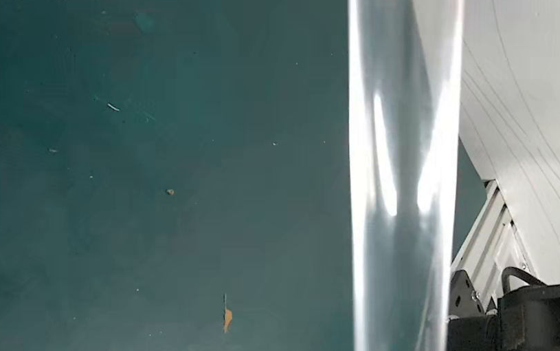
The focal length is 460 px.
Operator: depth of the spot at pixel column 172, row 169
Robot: Around 326 mm.
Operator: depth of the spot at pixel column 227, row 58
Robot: Around 379 mm.
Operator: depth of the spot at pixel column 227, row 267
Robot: Around 332 mm.
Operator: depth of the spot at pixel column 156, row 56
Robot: Around 340 mm.
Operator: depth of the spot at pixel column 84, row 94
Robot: Around 303 mm.
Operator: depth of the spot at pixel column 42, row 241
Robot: Around 271 mm.
